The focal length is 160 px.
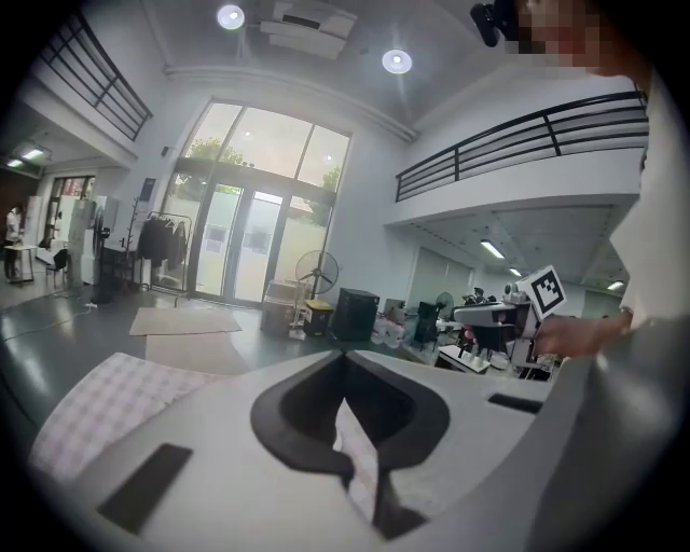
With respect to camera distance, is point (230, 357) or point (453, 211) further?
point (453, 211)

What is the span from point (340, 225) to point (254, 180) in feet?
6.426

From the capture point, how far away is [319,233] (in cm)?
337.6

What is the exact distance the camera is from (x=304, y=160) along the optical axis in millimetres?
3069

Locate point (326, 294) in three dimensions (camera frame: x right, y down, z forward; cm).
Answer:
(-26.8, 52.4, 323.0)

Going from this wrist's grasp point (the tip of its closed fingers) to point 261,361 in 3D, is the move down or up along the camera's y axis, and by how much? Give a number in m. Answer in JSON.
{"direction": "down", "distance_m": 1.026}

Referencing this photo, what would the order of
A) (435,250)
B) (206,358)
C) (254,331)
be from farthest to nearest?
(435,250) > (254,331) > (206,358)

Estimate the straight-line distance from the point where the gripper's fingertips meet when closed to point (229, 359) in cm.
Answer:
204.9

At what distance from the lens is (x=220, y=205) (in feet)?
8.403

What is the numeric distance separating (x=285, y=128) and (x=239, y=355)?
169.61 inches

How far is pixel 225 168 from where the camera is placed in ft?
8.096

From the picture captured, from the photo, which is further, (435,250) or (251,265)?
(435,250)

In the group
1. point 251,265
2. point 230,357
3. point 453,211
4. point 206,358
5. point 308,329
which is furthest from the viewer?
point 251,265

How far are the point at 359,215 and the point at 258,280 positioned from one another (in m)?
2.516

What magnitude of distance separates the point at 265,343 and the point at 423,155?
4.736 meters

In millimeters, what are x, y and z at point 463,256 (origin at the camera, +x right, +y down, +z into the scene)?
(4307, -455, 4801)

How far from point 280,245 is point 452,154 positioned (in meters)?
3.747

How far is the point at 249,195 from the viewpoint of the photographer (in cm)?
276.1

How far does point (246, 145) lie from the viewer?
255.3cm

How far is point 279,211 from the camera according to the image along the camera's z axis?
9.956 feet

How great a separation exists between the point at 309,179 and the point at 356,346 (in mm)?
3417

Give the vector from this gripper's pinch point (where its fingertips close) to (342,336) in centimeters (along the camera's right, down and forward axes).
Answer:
(4.3, 111.2, 252.7)

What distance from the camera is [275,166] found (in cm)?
286.6

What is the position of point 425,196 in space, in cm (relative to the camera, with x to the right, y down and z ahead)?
(147.6, -124.4, 244.1)

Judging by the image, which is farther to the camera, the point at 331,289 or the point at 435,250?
the point at 435,250

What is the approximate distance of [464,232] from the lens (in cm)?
309.0

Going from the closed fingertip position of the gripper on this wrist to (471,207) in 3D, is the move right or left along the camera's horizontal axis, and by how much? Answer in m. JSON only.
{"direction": "right", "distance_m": 1.673}
